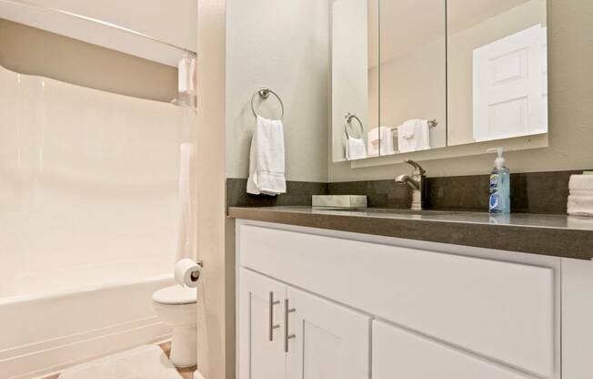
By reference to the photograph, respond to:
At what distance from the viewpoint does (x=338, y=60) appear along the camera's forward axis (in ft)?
5.31

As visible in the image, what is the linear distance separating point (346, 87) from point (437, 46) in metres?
0.48

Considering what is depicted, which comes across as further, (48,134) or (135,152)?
(135,152)

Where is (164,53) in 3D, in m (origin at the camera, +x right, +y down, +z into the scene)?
(-1.26, -1.29, 2.89)

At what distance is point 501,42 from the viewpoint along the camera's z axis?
1035 millimetres

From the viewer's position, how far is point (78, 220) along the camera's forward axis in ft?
8.51

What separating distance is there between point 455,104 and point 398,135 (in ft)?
0.82

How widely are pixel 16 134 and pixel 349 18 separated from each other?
2562mm

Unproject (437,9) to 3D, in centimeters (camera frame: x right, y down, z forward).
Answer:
(56, -72, 121)

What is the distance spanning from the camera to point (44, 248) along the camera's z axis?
2.42 metres

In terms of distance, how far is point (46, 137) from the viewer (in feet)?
8.06

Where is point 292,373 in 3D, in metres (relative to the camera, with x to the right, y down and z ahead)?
(-0.01, 0.58, 0.96)

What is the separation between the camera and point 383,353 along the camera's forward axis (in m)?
0.69

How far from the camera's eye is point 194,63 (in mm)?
2135

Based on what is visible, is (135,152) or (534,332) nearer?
(534,332)

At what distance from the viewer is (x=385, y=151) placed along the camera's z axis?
1.38m

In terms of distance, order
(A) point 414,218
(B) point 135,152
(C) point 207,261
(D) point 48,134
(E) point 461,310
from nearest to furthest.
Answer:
(E) point 461,310 → (A) point 414,218 → (C) point 207,261 → (D) point 48,134 → (B) point 135,152

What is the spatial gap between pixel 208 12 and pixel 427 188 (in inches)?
51.8

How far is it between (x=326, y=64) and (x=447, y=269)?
56.0 inches

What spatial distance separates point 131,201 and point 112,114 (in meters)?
0.82

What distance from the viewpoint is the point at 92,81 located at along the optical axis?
2.70m

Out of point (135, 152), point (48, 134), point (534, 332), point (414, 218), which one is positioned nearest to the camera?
point (534, 332)

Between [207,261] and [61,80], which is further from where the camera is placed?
[61,80]
